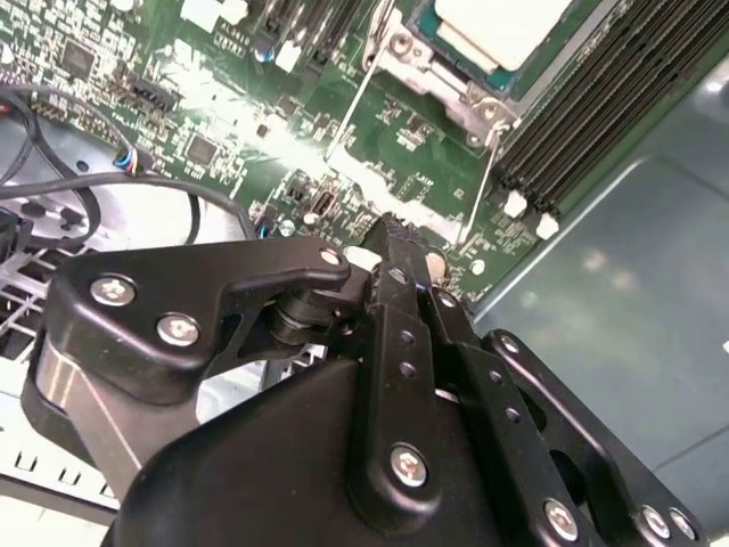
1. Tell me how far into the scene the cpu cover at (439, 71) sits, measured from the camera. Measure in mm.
Estimated at 181 millimeters.
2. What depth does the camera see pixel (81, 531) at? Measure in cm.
Roughly 22.1 centimeters from the viewpoint.
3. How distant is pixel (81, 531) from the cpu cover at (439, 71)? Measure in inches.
approx 10.7 inches
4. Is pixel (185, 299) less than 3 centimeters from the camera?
no
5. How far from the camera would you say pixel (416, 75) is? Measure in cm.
Maybe 17.9 centimeters.
